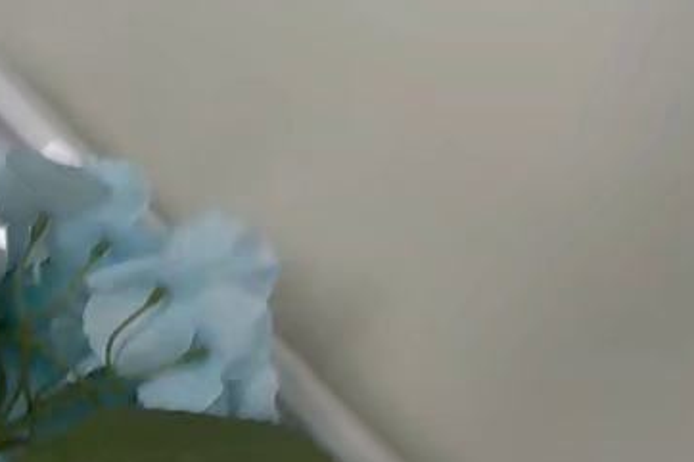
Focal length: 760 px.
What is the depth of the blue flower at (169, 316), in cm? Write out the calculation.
Actual size ≈ 5.9 cm
Edges: (83, 316), (269, 316)
Apparent size = 269 − 83 = 186 px
Depth = focal length × actual size ÷ apparent size = 760 × 5.9 ÷ 186 = 24.1 cm
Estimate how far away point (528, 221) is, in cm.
36.4
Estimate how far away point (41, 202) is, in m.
0.243
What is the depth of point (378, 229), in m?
0.351
